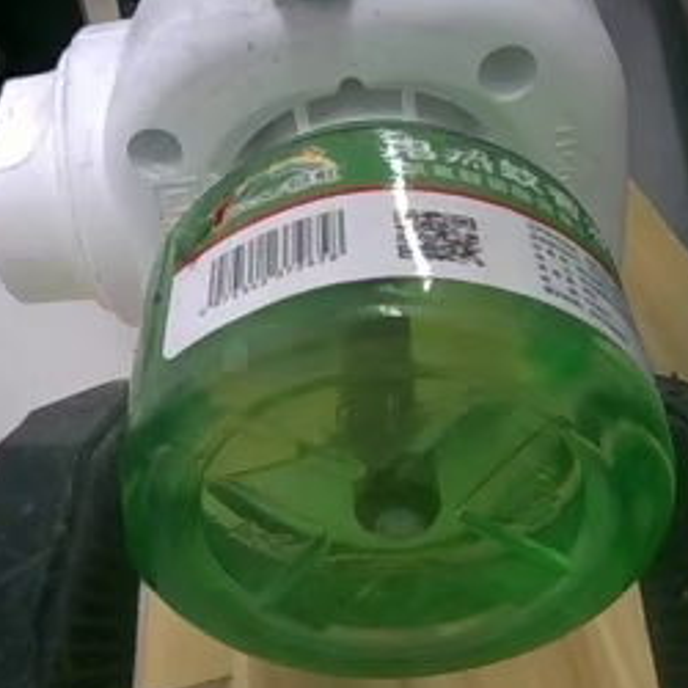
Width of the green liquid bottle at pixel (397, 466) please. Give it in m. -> About 0.038 metres
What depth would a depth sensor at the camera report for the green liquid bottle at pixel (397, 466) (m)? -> About 0.080 metres
